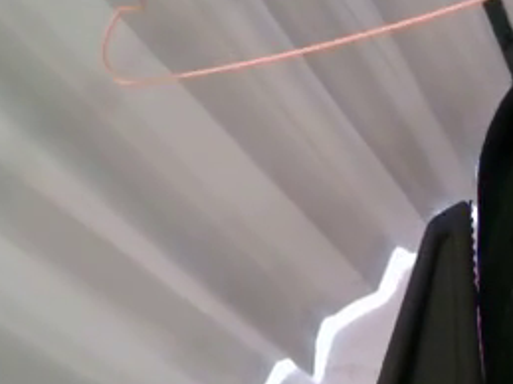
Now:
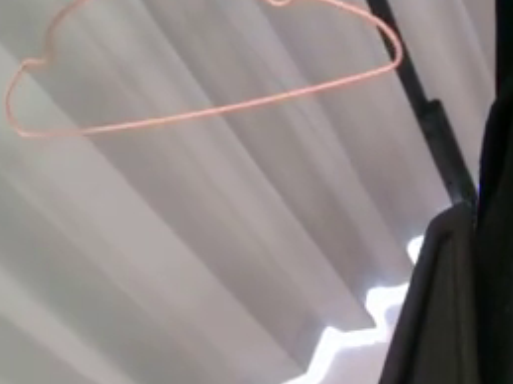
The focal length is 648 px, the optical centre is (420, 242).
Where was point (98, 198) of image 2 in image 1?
[184, 132]
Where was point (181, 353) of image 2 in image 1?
[267, 278]
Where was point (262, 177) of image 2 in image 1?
[340, 106]
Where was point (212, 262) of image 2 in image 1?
[294, 191]
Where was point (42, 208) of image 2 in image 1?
[134, 142]
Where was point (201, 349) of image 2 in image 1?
[285, 275]
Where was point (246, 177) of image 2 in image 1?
[324, 106]
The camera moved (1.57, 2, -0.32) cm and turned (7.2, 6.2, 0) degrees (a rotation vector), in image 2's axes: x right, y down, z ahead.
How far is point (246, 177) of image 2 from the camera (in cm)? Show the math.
In image 1: (324, 106)
Lens distortion: small
With the camera's turn undone = (324, 106) rotated by (-7.2, -6.2, 0) degrees = (253, 187)
Shift in y = 187 - 177 = 10 px
Pixels from centre = 187 - 242 = -55 px
Depth = (focal length * move down - pixels from centre * move ahead) / shift = (648 * 2 - (-55) * (-0.32)) / 10 = (1296 - 17.6) / 10 = 1278.4 / 10 = 127.8 cm
